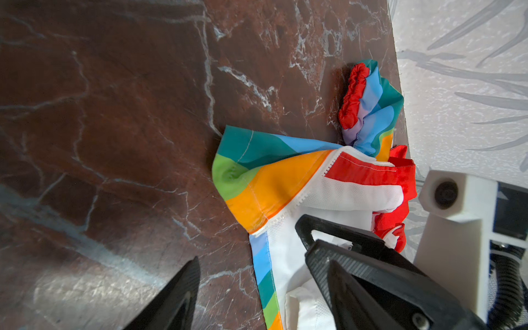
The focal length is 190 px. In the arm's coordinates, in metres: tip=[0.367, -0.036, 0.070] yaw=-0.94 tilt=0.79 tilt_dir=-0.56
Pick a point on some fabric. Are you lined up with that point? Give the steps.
Fabric: pixel (373, 101)
Spot straight below the gripper: (205, 225)
Offset right in the picture ≈ 0.233 m
Offset up in the picture ≈ 0.096 m
Picture right, in the arm's axes = (cos(yaw), sin(yaw)) = (cos(-0.94), sin(-0.94)) = (0.590, -0.808)
Picture up, in the arm's axes = (-sin(yaw), cos(yaw)) = (0.808, 0.590)
Move = offset right × picture right + offset up × picture up = 0.233 × (0.590, -0.808) + 0.096 × (0.808, 0.590) = (0.215, -0.132) m
New position = tip + move = (0.367, -0.036) + (0.215, -0.132) = (0.582, -0.168) m
Distance to move = √(0.215² + (-0.132)²) = 0.252 m
Lined up (within 0.02 m)? 0.252 ≥ 0.02, so no
